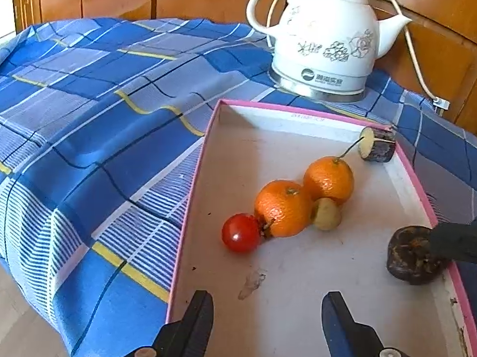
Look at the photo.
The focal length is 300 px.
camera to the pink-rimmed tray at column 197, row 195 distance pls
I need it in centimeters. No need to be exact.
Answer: ~20 centimeters.
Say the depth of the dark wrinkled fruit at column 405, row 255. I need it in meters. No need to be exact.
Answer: ~0.19 meters.
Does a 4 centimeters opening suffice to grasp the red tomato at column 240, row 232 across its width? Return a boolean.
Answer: True
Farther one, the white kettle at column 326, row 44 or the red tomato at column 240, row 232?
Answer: The white kettle.
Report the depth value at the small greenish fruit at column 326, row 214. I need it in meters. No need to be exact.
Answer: ~0.21 meters.
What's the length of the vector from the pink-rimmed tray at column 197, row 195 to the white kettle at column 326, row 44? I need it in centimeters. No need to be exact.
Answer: ~27 centimeters.
